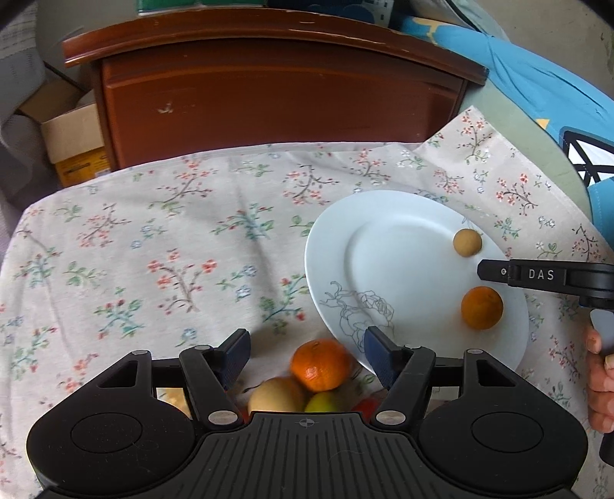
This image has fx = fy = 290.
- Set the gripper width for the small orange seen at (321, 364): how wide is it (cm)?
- 2.9 cm
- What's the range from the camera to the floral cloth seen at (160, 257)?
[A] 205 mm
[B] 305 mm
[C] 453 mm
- [A] 205 mm
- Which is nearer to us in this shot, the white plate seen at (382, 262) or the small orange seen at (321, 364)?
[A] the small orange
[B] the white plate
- [A] the small orange
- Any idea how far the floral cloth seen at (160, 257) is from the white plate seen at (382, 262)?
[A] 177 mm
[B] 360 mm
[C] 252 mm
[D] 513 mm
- [A] 177 mm
